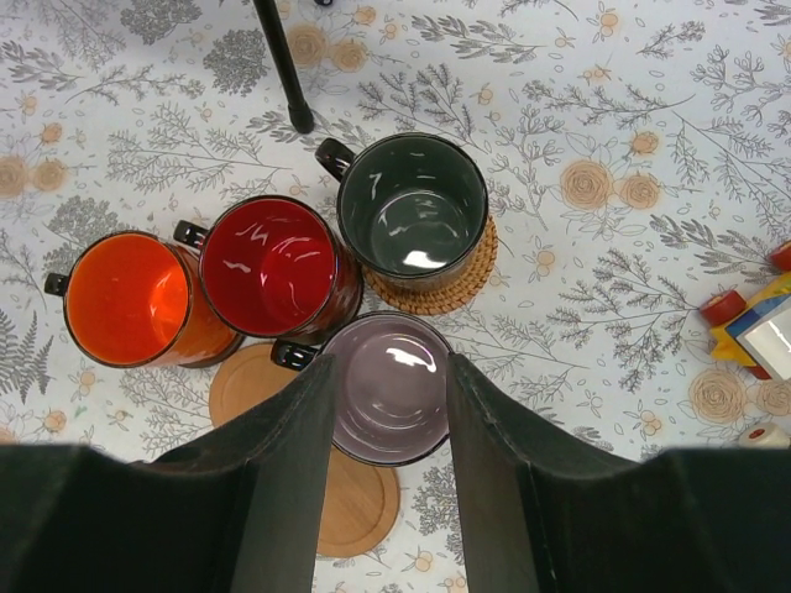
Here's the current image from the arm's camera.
Prompt: On a mirror-reversed display of this view, which side of the red cup @ column 281, row 277 would the dark green cup @ column 413, row 200 show up on, left or right?
Response: Left

Prompt: If objects are stored in an array ordered by image column, with index 0 at the left, which gets the last index: the dark green cup @ column 413, row 200 or the red cup @ column 281, row 277?
Response: The dark green cup

